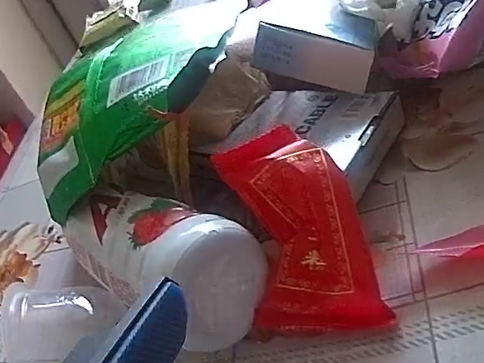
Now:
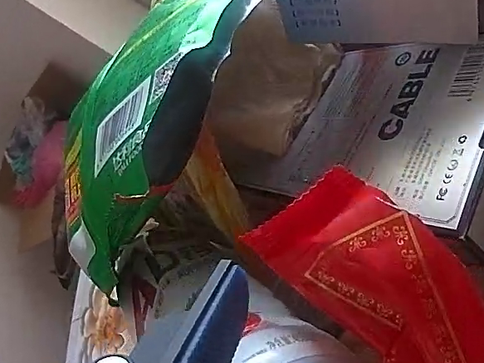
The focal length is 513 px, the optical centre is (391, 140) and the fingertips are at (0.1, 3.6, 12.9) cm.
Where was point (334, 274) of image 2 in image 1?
[268, 182]
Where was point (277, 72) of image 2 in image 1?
[225, 91]
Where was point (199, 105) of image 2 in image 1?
[199, 81]
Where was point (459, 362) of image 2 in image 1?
[339, 241]
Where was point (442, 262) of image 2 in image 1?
[332, 178]
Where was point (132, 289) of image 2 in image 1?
[90, 204]
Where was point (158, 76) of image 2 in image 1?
[176, 56]
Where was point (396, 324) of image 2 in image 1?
[298, 220]
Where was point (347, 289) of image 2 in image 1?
[273, 194]
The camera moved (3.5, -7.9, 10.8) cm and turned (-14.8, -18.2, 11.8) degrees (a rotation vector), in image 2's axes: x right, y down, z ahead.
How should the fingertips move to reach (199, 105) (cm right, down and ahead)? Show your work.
In image 1: (199, 81)
Lens distortion: noticeable, but triangulation still works here
Corrected for the turn = (199, 81) rotated by (14.8, 18.2, -11.8) degrees = (343, -27)
Parallax in x = 343 - 199 = 144 px
Pixels from centre = 343 - 391 = -48 px
Depth = (focal length * move right - pixels from centre * move ahead) / parallax = (513 * 3.5 - (-48) * 10.8) / 144 = (1795.5 - (-518.4)) / 144 = 2313.9 / 144 = 16.1 cm
Right of the camera ~ -6.4 cm
Down from the camera ~ -1.2 cm
Offset = (right, down, depth) - fingertips = (-6.4, -1.2, 16.1) - (0.1, 3.6, 12.9) = (-6.5, -4.8, 3.2) cm
Between the fingers? no
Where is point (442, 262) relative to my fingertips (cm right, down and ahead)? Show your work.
In image 1: (332, 178)
Lens distortion: small
Corrected for the turn = (332, 178) rotated by (14.8, 18.2, -11.8) degrees = (492, 38)
Parallax in y = 38 - 262 = -224 px
Pixels from centre = 38 - 140 = -102 px
Depth = (focal length * move down - pixels from centre * move ahead) / parallax = (513 * (-7.9) - (-102) * 10.8) / (-224) = (-4052.7 - (-1101.6)) / (-224) = -2951.1 / (-224) = 13.2 cm
Right of the camera = (x - centre x) * depth / focal length = (442 - 391) * 13.2 / 513 = 1.3 cm
Down from the camera = (y - centre y) * depth / focal length = (262 - 140) * 13.2 / 513 = 3.1 cm
Offset = (right, down, depth) - fingertips = (1.3, 3.1, 13.2) - (0.1, 3.6, 12.9) = (1.2, -0.5, 0.3) cm
Between the fingers? yes
